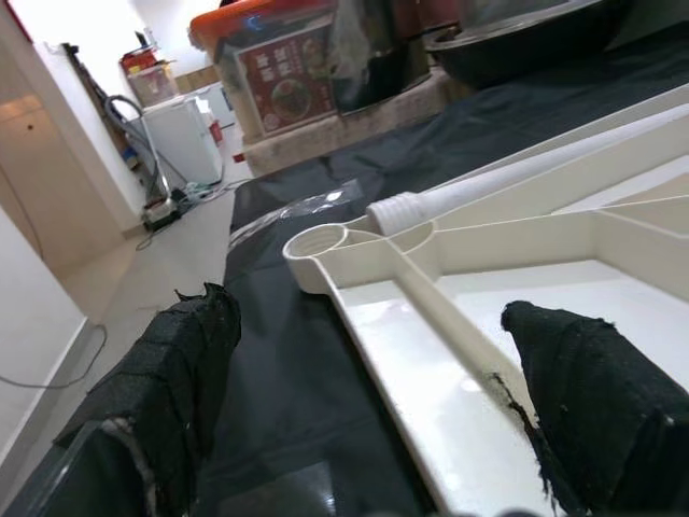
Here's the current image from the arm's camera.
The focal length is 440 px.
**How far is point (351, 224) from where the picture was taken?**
Its depth is about 35.2 cm.

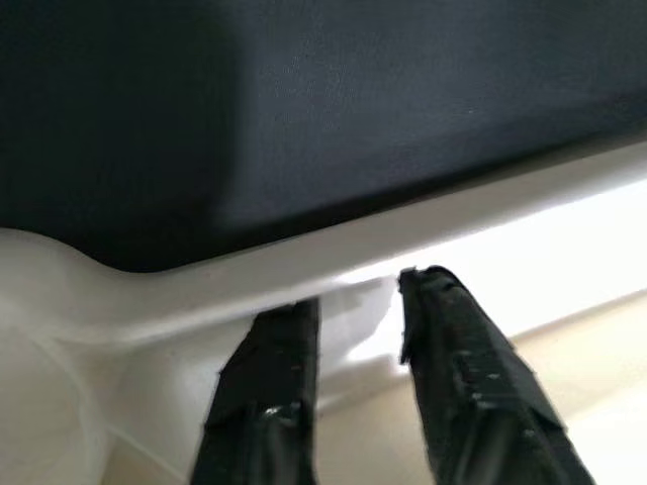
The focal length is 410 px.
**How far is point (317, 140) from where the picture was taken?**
Its depth is about 10.5 cm.

